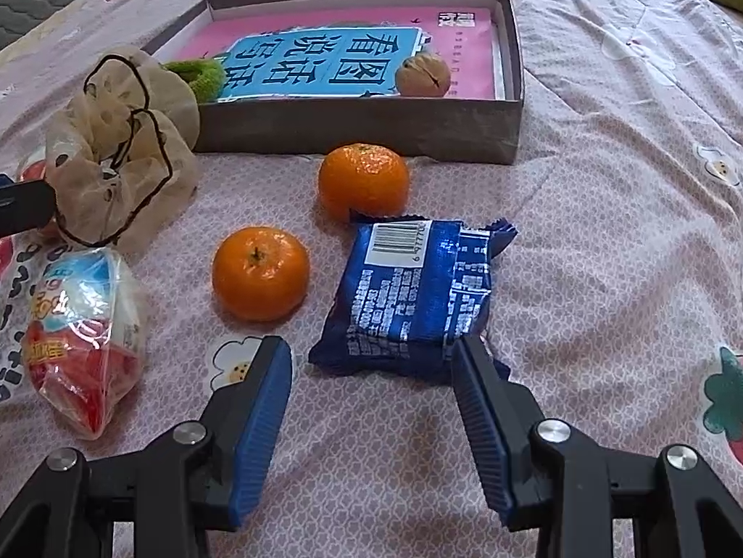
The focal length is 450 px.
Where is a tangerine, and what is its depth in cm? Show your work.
Location: (260, 273)
Edges: (260, 226), (260, 321)
Size in pixels = 321 - 226 = 95 px
True size ≈ 3.7 cm
Depth = focal length · true size / size in pixels = 450 · 3.7 / 95 = 17.5 cm
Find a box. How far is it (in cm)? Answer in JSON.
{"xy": [457, 128], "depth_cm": 21.8}
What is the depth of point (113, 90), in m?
0.200
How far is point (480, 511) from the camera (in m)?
0.119
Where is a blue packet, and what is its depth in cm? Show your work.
Location: (417, 279)
Edges: (344, 271), (486, 320)
Size in pixels = √((486 - 344)² + (320 - 271)²) = 150 px
True size ≈ 5.4 cm
Depth = focal length · true size / size in pixels = 450 · 5.4 / 150 = 16.2 cm
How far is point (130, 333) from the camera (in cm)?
14.8
